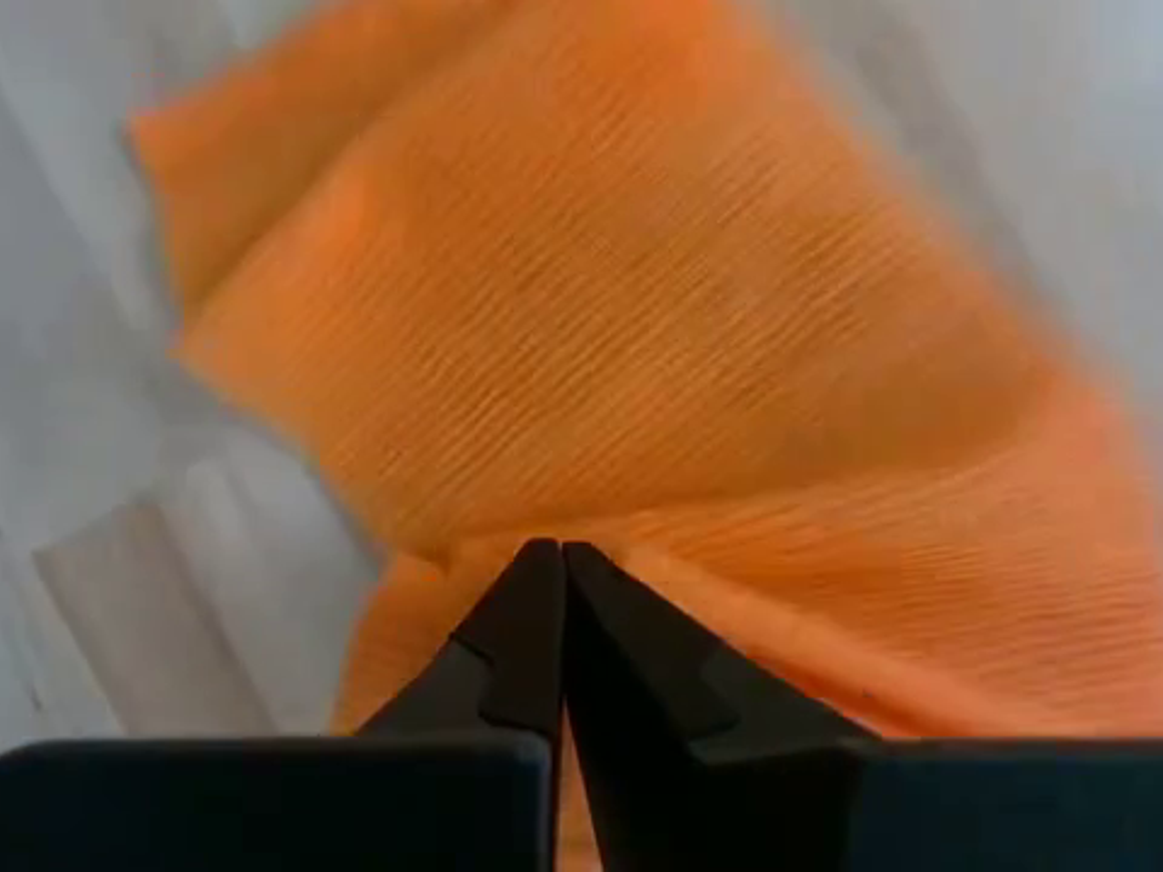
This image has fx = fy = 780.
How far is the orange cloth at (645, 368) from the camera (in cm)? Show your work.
Actual size ≈ 14.2 cm
Opposite edges: (192, 368), (1072, 368)
Size in pixels = 1072 - 192 = 880 px
Depth = focal length · actual size / size in pixels = 780 · 14.2 / 880 = 12.6 cm
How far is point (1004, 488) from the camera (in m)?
0.116
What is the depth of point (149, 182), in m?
0.143
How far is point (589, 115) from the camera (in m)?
0.118
